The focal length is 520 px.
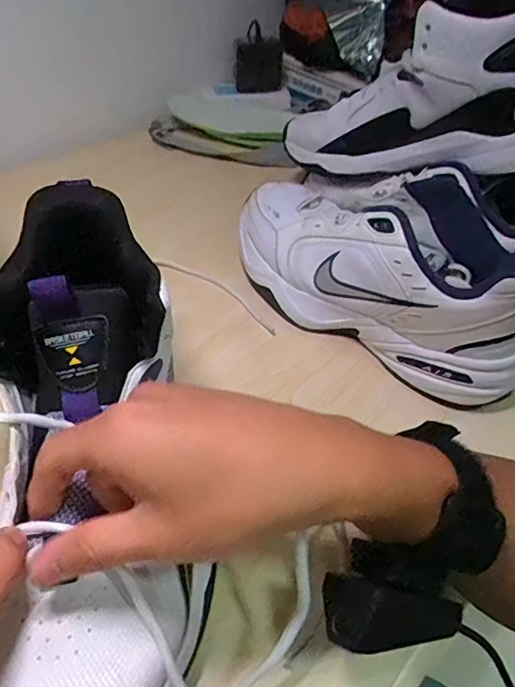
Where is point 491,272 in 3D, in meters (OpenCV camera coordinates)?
(0.172, -0.053, 0.381)

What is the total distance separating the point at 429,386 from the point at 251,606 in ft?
0.66

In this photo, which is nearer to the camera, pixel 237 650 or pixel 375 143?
pixel 237 650

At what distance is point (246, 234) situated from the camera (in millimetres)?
476

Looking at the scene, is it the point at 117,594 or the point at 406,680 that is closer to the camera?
the point at 117,594

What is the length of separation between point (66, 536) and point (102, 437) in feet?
0.14

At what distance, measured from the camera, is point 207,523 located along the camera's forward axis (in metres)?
0.20

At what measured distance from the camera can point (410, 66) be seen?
0.39 m

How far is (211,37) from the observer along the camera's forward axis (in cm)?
68.2

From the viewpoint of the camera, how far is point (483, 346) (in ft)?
1.16

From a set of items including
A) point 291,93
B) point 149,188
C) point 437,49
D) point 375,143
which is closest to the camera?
point 437,49

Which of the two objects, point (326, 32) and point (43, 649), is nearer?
point (43, 649)

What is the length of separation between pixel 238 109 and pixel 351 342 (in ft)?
1.51

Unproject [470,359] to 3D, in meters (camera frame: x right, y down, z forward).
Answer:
(0.148, 0.011, 0.362)

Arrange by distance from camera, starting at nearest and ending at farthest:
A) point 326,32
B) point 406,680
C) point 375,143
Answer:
point 406,680, point 375,143, point 326,32

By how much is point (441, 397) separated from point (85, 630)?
28.0 cm

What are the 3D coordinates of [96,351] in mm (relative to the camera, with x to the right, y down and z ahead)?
(-85, 4, 274)

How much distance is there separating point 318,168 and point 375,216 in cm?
15.1

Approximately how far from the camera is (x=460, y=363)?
14.45 inches

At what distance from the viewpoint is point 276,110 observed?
725 millimetres

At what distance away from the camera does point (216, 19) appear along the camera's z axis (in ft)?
2.20

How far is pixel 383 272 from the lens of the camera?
36.4 centimetres

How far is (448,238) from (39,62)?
20.00 inches
